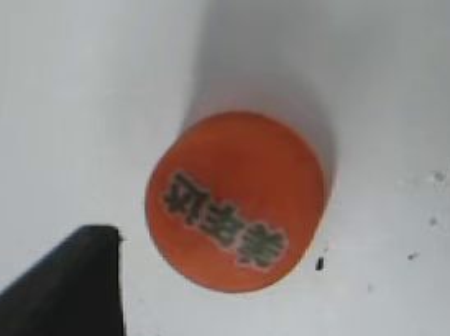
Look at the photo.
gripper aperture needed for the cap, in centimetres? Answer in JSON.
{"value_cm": 2.6}
